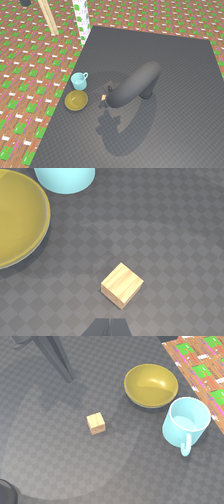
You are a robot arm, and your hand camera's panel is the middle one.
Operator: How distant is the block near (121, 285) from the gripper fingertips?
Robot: about 106 mm
